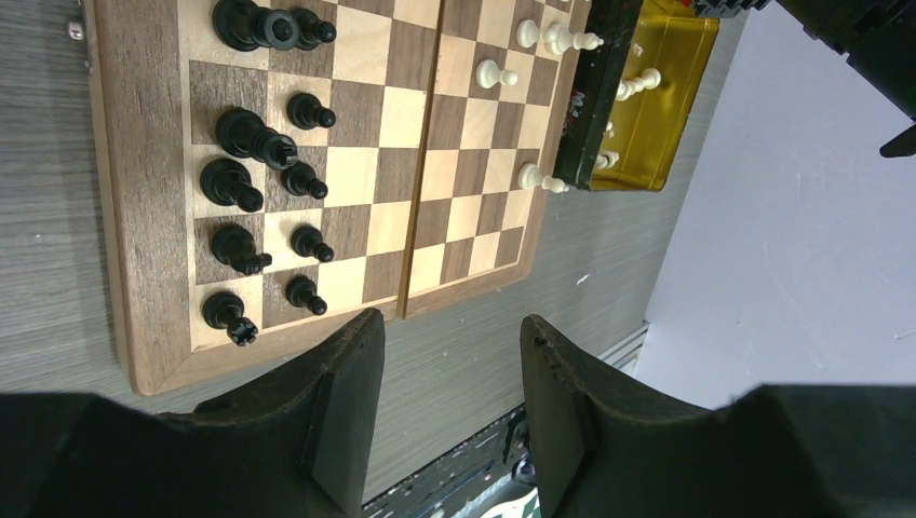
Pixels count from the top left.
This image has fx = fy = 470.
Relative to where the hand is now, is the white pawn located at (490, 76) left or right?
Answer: right
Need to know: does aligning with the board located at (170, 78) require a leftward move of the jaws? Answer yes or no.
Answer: yes
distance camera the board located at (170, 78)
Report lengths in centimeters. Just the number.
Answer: 16.7
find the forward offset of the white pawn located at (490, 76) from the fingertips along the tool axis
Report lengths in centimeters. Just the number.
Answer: 17.6
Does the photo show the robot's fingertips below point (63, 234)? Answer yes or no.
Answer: yes
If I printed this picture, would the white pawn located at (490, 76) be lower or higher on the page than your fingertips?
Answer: higher
